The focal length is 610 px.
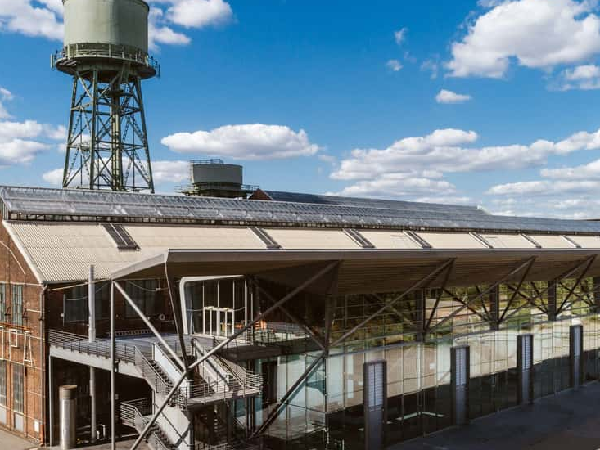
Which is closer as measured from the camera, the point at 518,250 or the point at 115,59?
the point at 518,250

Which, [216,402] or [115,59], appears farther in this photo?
[115,59]

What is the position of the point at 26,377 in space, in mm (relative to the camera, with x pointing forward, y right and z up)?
(32275, -14103, -7917)

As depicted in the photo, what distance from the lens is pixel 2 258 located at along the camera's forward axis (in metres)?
34.5

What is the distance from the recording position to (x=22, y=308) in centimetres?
3246

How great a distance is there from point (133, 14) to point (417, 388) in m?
40.4

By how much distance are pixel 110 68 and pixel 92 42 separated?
2.35 m

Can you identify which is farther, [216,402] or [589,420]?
[589,420]

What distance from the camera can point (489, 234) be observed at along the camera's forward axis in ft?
206

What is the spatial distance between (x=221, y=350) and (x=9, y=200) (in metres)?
15.9

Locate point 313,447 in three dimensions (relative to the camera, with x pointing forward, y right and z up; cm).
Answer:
(2745, 65, -1014)

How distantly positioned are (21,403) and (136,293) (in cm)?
822

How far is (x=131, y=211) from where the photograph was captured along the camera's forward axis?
38255mm

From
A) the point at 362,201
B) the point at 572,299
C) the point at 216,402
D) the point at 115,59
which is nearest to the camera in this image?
the point at 216,402

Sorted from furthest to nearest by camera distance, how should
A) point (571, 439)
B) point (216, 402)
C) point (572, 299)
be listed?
point (572, 299)
point (571, 439)
point (216, 402)

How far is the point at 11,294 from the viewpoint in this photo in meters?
33.7

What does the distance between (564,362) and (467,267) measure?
14.6 metres

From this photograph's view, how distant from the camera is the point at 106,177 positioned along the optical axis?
175 ft

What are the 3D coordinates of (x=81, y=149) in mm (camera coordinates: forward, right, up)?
(52290, -18280, 6340)

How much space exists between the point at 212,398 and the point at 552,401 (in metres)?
22.9

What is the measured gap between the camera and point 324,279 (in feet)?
85.4

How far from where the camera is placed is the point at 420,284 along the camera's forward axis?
30.1 metres

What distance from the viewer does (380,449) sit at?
2812cm
